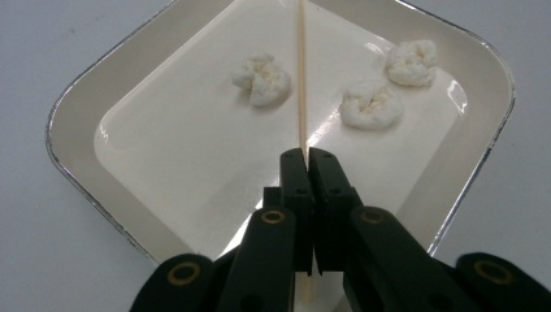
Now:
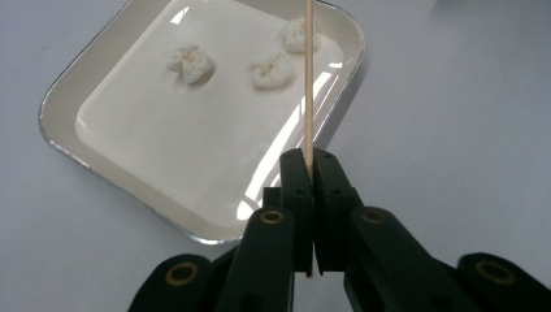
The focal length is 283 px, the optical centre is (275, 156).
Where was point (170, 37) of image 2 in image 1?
[236, 40]
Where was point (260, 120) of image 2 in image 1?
[351, 171]
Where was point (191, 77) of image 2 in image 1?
[263, 98]
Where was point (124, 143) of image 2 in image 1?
[156, 173]
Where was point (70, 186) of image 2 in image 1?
[73, 223]
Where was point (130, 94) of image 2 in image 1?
[174, 106]
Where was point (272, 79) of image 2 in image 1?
[375, 118]
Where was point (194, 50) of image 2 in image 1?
[269, 62]
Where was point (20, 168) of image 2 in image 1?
[9, 185]
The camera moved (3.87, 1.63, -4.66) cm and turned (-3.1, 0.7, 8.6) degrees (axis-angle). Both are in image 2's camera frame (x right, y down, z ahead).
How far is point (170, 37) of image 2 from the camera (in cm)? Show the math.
Same point in image 1: (236, 40)
Lens distortion: small
Without the rotation = (236, 40) rotated by (3.1, -0.7, -8.6) degrees = (213, 29)
Parallax in x = 213 - 170 = 43 px
Pixels from centre = 213 - 275 = -62 px
Depth = (focal length * move right - pixels from centre * move ahead) / parallax = (283 * 3.87 - (-62) * (-4.66)) / 43 = (1095.21 - 288.92) / 43 = 806.29 / 43 = 18.8 cm
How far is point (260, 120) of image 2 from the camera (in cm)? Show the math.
Same point in image 1: (351, 171)
Lens distortion: small
Without the rotation = (351, 171) rotated by (3.1, -0.7, -8.6) degrees = (348, 144)
Parallax in x = 348 - 260 = 88 px
Pixels from centre = 348 - 275 = 73 px
Depth = (focal length * move right - pixels from centre * move ahead) / parallax = (283 * 3.87 - 73 * (-4.66)) / 88 = (1095.21 - (-340.18)) / 88 = 1435.39 / 88 = 16.3 cm
